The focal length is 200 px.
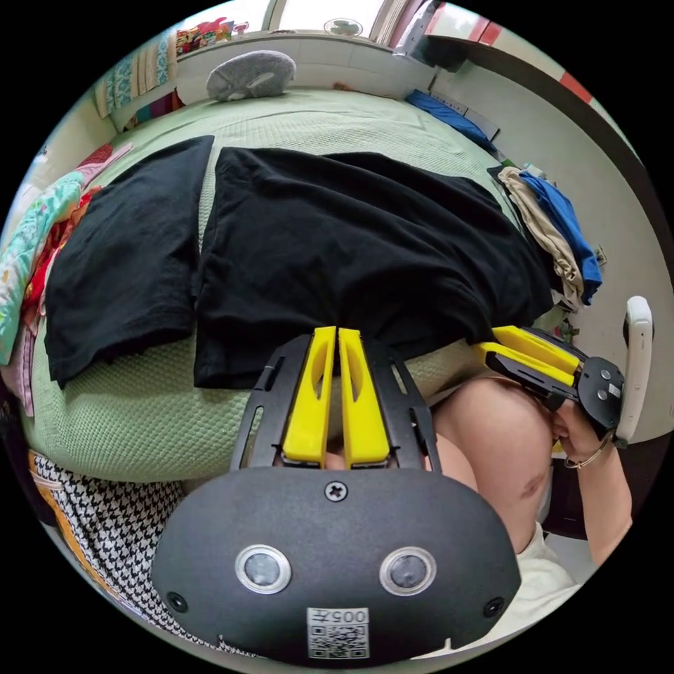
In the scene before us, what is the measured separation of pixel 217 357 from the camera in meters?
0.161

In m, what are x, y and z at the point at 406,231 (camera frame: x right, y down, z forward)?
(0.076, -0.127, 0.197)

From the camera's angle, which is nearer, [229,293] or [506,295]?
[229,293]

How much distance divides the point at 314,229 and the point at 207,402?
0.213 meters

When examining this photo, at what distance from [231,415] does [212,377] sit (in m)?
0.041

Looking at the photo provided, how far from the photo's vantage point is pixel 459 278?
17.7cm

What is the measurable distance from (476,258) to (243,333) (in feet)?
1.026

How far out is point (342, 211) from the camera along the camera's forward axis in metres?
0.198

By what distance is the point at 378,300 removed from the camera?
0.189 meters

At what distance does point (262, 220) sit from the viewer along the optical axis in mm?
190

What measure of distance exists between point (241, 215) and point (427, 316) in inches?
9.33

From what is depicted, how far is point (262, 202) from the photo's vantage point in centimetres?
19.6

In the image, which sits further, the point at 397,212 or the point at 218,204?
the point at 397,212

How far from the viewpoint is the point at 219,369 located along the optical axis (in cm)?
15.9

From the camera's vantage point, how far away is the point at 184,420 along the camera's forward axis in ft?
0.502

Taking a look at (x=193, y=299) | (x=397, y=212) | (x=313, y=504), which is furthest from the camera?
(x=397, y=212)

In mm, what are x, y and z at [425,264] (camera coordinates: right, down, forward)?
(83, -76, 171)

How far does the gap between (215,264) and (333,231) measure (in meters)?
0.129

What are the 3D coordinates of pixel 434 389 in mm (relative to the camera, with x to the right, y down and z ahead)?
(117, 57, 223)

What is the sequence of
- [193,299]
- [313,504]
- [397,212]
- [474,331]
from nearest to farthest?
[313,504] → [193,299] → [474,331] → [397,212]

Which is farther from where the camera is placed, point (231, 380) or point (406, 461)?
point (231, 380)

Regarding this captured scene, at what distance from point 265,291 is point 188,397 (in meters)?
0.133

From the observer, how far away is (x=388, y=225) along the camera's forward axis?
194 millimetres
